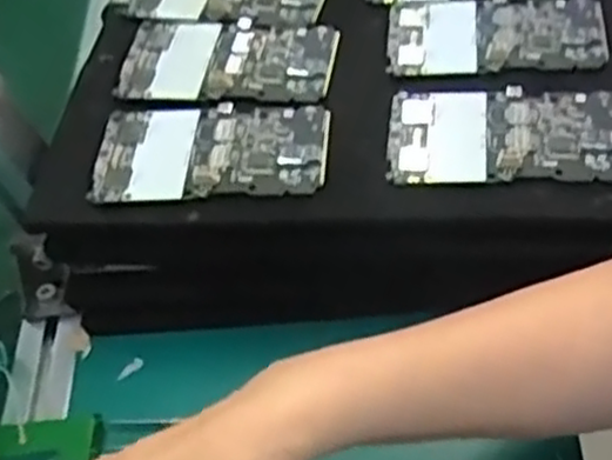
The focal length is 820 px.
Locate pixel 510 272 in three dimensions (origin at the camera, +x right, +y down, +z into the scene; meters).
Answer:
(0.112, 0.023, 0.440)

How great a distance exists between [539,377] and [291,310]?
200 mm

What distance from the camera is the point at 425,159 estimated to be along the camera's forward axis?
0.44 m

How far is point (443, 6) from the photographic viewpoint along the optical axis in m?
0.50

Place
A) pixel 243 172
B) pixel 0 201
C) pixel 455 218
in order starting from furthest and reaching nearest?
pixel 0 201 → pixel 243 172 → pixel 455 218

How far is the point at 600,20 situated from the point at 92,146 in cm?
30.1

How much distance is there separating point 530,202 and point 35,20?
1.676 feet

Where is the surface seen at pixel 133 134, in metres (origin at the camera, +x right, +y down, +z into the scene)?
(-0.095, -0.053, 0.488)

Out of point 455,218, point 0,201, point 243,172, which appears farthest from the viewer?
point 0,201

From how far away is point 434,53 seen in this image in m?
0.49

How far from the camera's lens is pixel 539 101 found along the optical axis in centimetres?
44.9

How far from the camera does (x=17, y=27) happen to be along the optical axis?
2.513 feet

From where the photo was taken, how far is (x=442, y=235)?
427 millimetres

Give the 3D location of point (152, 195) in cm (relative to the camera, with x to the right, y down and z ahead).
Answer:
(-8.1, -1.7, 46.1)

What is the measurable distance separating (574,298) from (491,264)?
84mm

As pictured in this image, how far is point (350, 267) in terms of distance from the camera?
1.520 feet

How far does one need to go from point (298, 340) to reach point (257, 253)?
7.3 cm

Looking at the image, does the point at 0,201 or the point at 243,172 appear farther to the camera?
the point at 0,201

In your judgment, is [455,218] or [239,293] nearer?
[455,218]

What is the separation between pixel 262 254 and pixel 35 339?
17.1cm

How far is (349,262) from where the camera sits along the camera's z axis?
1.512ft

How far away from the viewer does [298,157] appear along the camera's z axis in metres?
0.46

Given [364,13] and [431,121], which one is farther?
[364,13]
